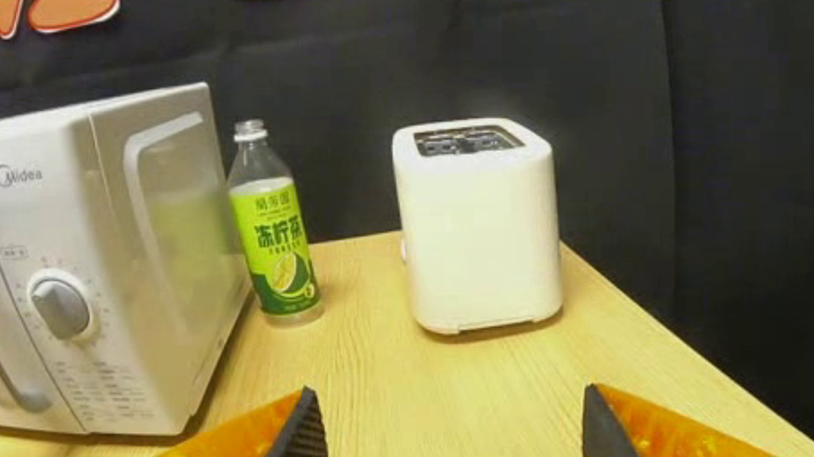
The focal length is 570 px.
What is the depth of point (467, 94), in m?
0.785
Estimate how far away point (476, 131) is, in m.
0.532
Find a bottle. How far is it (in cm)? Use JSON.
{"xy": [269, 248], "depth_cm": 50.2}
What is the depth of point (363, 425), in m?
0.347
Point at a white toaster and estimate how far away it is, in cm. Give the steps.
Position in the image: (476, 224)
Edge pixels: (403, 233), (556, 218)
Span in pixels = √((556 - 403)² + (233 - 218)²) = 154 px
Physical span ≈ 12.0 cm
Depth = focal length · physical span / span in pixels = 570 · 12.0 / 154 = 44.4 cm
